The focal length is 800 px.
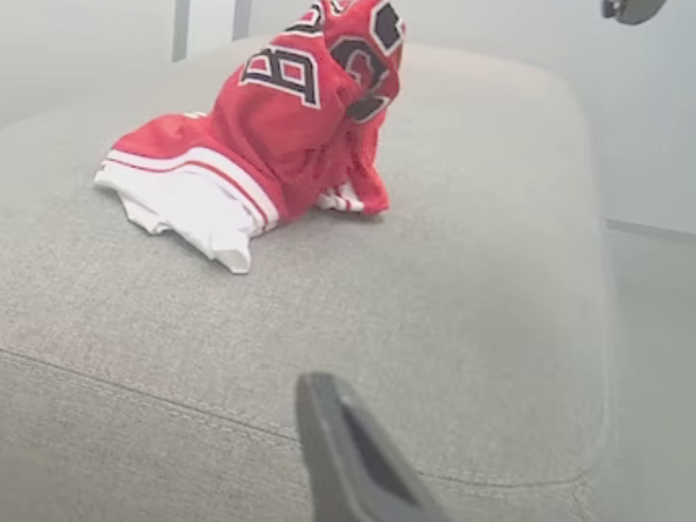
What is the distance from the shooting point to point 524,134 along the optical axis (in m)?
0.766

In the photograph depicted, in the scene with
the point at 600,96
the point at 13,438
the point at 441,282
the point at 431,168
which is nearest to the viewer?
the point at 13,438

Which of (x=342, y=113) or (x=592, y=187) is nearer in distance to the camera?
(x=342, y=113)

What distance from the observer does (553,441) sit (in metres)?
0.364

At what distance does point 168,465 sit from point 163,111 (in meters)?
0.401

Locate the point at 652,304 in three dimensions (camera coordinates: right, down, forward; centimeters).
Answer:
(43.1, 6.7, 129.3)

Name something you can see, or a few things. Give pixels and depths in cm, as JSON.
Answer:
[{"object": "seat", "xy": [152, 371], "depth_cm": 35.3}]

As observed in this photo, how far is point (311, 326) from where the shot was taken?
38.3 cm

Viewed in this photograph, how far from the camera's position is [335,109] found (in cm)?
46.6

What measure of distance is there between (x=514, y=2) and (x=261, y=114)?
3.067ft

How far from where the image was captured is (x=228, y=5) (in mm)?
1337

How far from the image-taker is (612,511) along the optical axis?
1.192 feet

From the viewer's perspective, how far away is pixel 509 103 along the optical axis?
2.910 ft

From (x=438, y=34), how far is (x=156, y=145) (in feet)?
2.973

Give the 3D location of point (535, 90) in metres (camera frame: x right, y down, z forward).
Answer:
(0.205, -0.192, 0.984)

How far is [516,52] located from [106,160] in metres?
0.941

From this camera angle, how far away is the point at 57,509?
0.348 meters

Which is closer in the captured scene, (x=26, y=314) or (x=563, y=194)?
(x=26, y=314)
